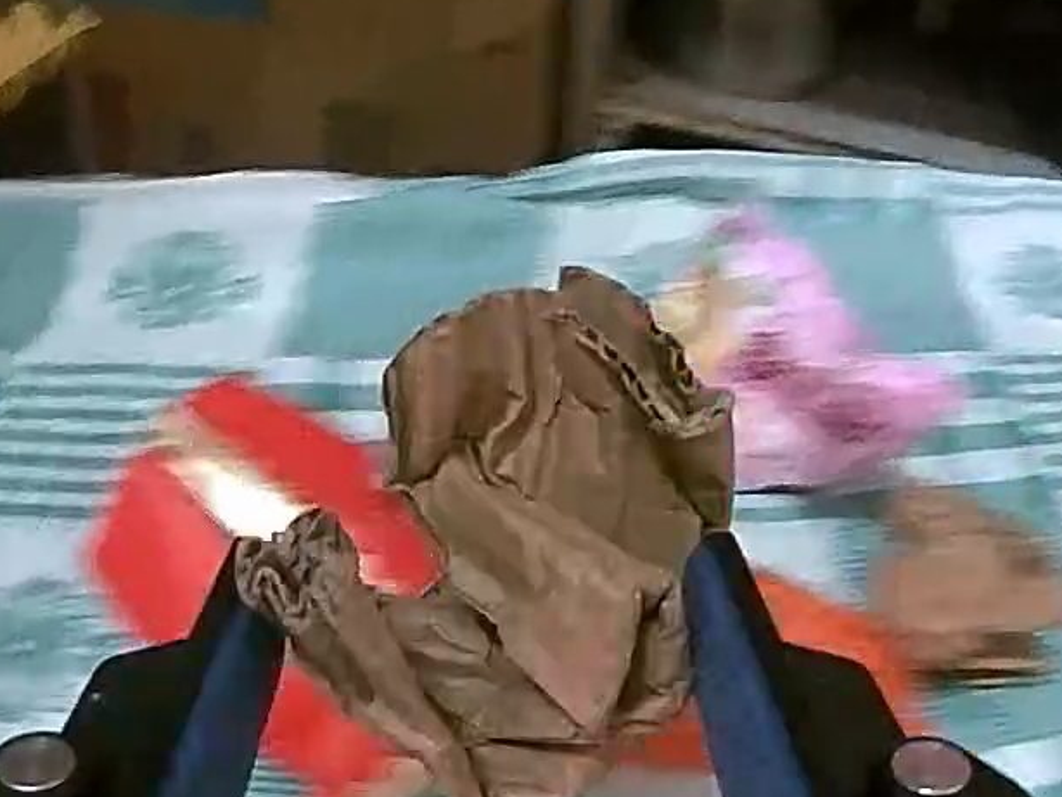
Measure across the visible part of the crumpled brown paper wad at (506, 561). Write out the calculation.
Physical size ≈ 5.8 cm
Edge pixels: (353, 715), (694, 374)
Size in pixels = sqrt((694 - 353)^2 + (715 - 374)^2) = 482 px
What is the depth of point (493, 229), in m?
0.369
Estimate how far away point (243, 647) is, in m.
0.100
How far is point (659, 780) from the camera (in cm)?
20.8
